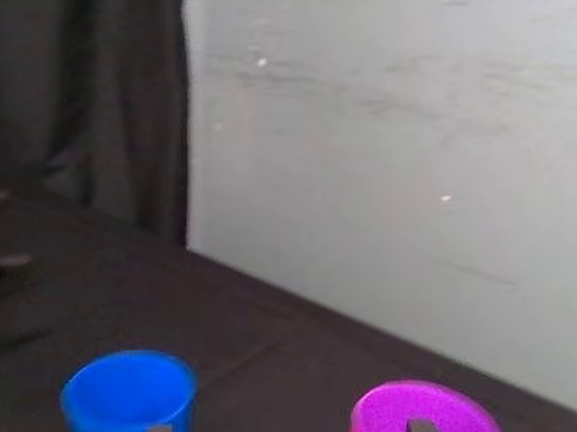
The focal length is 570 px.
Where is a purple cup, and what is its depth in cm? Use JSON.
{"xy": [381, 416], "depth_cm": 28.0}
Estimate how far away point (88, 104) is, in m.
0.894
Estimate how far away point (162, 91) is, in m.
0.912
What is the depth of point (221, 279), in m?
0.589
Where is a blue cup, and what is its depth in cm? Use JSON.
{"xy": [125, 393], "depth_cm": 32.1}
